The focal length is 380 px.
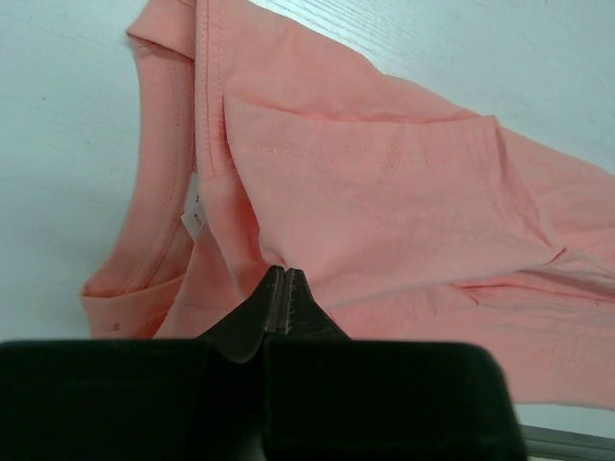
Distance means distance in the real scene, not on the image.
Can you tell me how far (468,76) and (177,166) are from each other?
0.627 ft

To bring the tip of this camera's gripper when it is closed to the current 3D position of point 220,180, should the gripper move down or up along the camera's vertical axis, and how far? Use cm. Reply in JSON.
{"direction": "up", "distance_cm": 4.5}

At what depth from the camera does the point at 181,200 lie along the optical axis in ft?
0.72

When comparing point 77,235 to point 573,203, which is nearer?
point 77,235

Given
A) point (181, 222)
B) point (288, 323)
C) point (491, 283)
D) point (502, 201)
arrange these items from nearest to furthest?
1. point (288, 323)
2. point (181, 222)
3. point (502, 201)
4. point (491, 283)

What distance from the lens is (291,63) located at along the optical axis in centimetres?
20.7

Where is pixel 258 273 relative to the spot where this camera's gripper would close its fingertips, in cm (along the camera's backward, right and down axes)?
(-4.2, -1.6, 0.3)

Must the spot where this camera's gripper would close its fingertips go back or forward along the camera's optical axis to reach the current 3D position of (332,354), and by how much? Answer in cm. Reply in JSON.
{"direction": "back", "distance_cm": 11.6}

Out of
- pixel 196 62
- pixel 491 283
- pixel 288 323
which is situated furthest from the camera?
pixel 491 283

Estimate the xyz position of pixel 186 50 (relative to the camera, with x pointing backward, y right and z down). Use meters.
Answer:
(-0.196, -0.059, -0.096)

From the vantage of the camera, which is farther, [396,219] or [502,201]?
[502,201]

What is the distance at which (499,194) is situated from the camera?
25.8 centimetres

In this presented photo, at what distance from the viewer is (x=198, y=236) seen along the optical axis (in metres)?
0.21

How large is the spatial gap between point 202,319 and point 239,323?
0.14 m

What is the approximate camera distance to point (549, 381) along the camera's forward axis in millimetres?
334

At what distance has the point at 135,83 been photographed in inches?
7.71

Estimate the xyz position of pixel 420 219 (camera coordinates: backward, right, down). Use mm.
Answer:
(-236, 75, -9)

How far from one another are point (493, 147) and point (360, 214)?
0.11 metres

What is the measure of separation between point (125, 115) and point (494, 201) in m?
0.24

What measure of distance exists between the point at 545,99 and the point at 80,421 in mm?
317

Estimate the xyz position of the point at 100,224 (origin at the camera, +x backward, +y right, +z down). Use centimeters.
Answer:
(-21.3, -11.4, -0.6)

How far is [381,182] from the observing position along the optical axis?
0.23 metres

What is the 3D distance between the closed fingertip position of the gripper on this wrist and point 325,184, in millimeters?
82

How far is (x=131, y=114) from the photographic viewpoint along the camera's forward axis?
20.0cm

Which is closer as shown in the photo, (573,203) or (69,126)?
(69,126)

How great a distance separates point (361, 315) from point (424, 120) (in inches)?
5.48

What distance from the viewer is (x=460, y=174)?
24.9 cm
